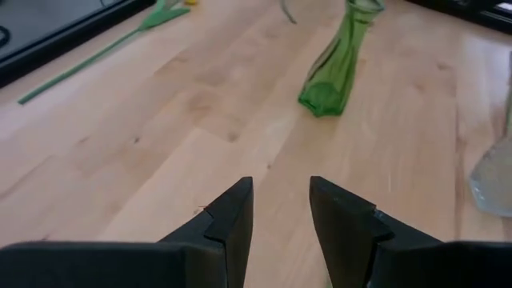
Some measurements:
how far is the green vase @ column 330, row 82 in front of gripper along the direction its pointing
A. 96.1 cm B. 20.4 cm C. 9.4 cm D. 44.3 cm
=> B
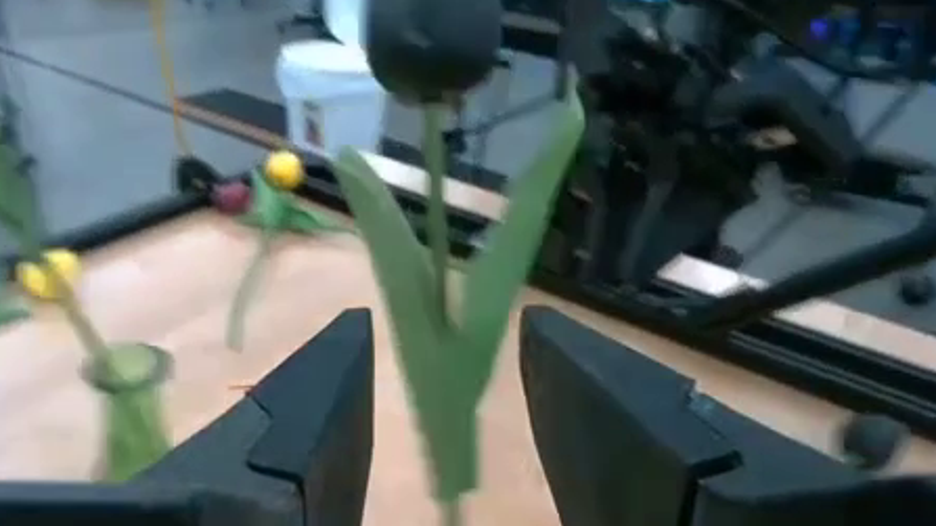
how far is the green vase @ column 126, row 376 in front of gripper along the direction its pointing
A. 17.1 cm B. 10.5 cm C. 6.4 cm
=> A
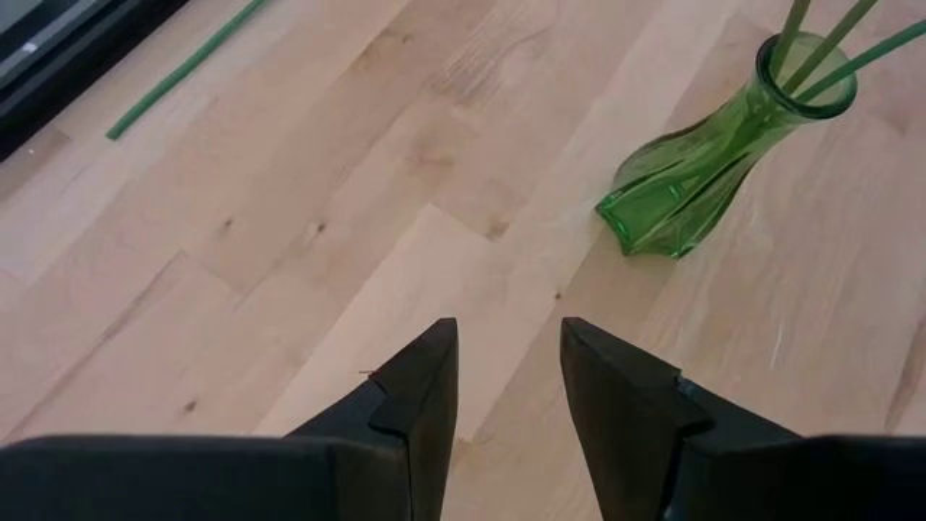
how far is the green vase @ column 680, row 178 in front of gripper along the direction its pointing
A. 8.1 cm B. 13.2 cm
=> B
